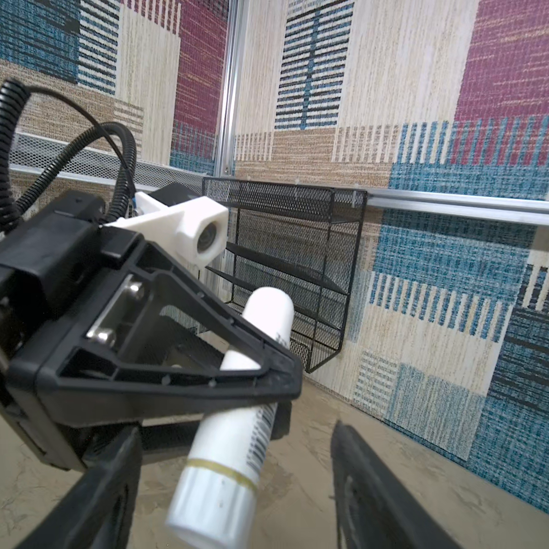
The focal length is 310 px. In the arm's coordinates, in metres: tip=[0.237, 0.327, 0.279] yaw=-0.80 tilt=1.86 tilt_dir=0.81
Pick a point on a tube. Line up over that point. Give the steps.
Tube: pixel (232, 456)
Spot straight below the gripper: (234, 450)
Offset right in the image ≈ -0.001 m
Offset up in the image ≈ -0.001 m
Image right, in the arm's axes = (cos(yaw), sin(yaw)) = (cos(-0.80), sin(-0.80)) = (0.697, -0.717)
Image up, in the arm's axes = (-sin(yaw), cos(yaw)) = (0.717, 0.697)
Move = offset right · image right + offset up · image up = -0.001 · (0.697, -0.717) + (-0.001) · (0.717, 0.697) = (-0.001, 0.000) m
Target = tip + move = (0.237, 0.327) + (-0.001, 0.000) = (0.236, 0.327) m
Length of the move = √((-0.001)² + 0.000²) = 0.001 m
Lined up to begin with (within 0.02 m)? 0.001 < 0.02, so yes
